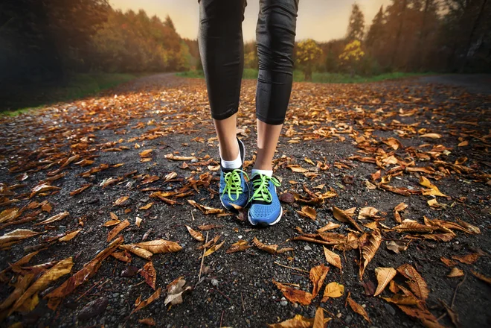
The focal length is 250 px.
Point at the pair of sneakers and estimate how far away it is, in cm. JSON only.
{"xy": [251, 194], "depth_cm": 79.7}
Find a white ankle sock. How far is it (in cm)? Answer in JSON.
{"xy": [232, 162], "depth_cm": 80.5}
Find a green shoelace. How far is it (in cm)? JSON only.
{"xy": [233, 184], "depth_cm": 79.0}
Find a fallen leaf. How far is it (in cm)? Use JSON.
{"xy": [82, 274], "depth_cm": 56.9}
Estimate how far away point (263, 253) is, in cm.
63.1
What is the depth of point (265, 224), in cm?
69.5
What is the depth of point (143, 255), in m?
0.62
